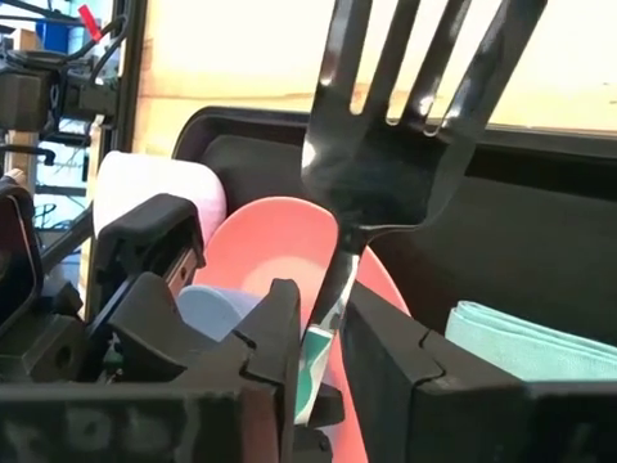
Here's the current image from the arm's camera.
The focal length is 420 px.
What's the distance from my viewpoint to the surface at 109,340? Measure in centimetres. It's about 14.0cm away.
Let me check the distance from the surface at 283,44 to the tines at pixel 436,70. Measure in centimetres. Estimated: 26.6cm.
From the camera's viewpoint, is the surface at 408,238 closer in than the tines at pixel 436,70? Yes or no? No
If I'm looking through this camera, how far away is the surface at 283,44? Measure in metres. 0.321m from the camera.
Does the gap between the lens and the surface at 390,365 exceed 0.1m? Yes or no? No
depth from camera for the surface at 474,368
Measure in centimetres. The surface at 474,368 sits about 6.4cm away.
